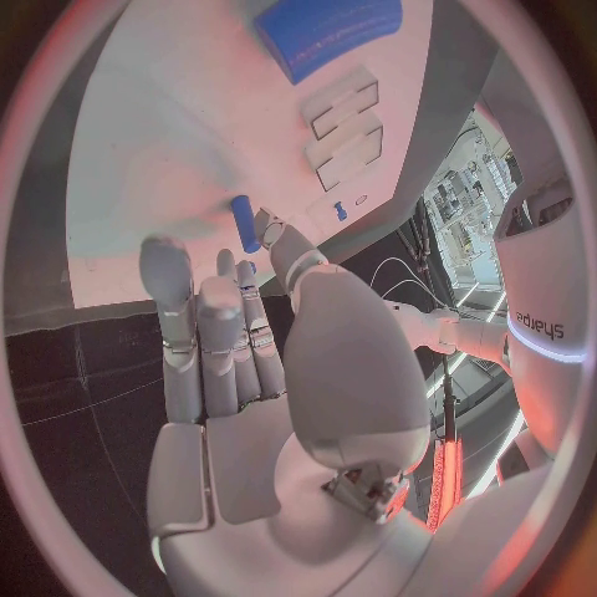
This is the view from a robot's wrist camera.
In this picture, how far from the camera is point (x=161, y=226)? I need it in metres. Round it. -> 0.11 m.
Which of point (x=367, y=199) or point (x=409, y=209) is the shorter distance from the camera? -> Point (x=367, y=199).
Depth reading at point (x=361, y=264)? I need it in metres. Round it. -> 0.74 m.
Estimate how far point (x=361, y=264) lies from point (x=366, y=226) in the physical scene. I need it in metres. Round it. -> 0.35 m.
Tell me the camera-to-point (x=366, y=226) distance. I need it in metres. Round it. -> 0.41 m.
